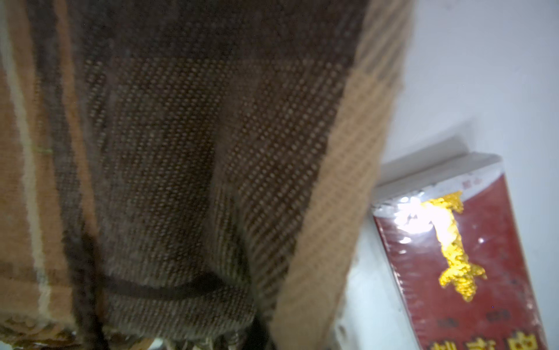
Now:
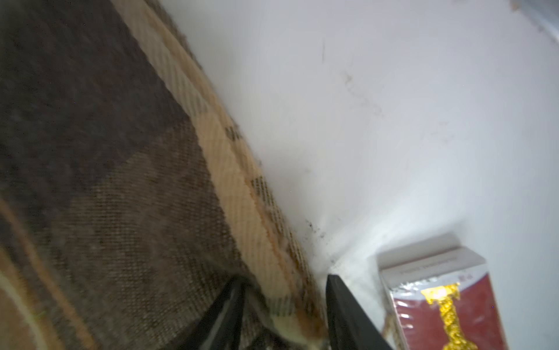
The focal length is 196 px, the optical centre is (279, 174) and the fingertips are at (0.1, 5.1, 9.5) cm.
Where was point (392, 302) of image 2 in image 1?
[377, 224]
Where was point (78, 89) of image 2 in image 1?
out of view
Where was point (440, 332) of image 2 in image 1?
[436, 255]
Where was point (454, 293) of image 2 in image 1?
[456, 204]
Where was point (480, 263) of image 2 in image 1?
[492, 162]
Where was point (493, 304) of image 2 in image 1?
[509, 216]
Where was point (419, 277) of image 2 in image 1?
[410, 189]
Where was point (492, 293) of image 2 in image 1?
[508, 200]
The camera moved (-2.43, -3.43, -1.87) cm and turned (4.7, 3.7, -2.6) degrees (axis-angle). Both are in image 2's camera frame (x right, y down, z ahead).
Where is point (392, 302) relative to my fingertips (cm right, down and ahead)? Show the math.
In image 1: (377, 224)
Lens distortion: small, but non-square pixels can throw off triangulation
Depth by eye ≈ 10.1 cm
Right of the camera ≈ 5.9 cm
Down from the camera ≈ 6.2 cm
Offset = (right, down, depth) - fingertips = (5.9, 6.2, 10.1) - (0.1, 5.1, 9.5) = (5.8, 1.1, 0.6) cm
Between the fingers? no
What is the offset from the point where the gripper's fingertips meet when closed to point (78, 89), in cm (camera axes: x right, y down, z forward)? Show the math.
In image 1: out of view, so can't triangulate
Depth by eye ≈ 9.2 cm
Right of the camera ≈ -9.5 cm
Down from the camera ≈ -3.7 cm
Offset = (right, down, depth) - fingertips = (-9.5, -3.7, 9.2) - (0.1, 5.1, 9.5) = (-9.6, -8.8, -0.3) cm
Between the fingers? no
